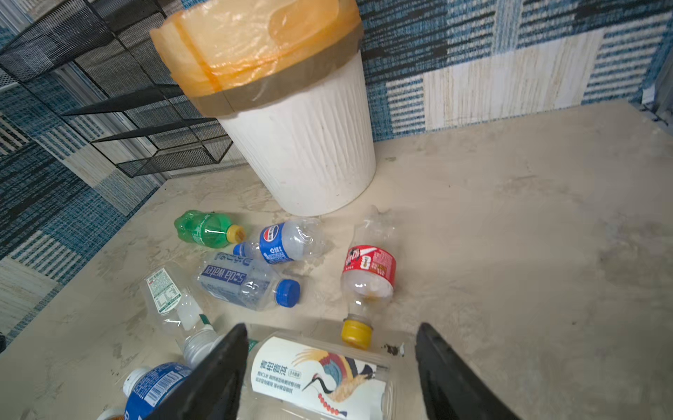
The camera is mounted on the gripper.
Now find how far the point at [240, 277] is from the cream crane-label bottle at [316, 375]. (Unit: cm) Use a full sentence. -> The distance of the cream crane-label bottle at [316, 375] from the point at [240, 277] is about 16.4 centimetres.
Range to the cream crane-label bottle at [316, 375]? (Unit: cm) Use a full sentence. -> Measured from the camera, the cream crane-label bottle at [316, 375] is 20.1 centimetres away.
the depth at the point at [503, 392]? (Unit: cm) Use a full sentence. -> Looking through the camera, the point at [503, 392] is about 20.5 centimetres away.
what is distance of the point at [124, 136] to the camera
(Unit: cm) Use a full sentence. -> The point at [124, 136] appears at a camera distance of 55.0 centimetres.
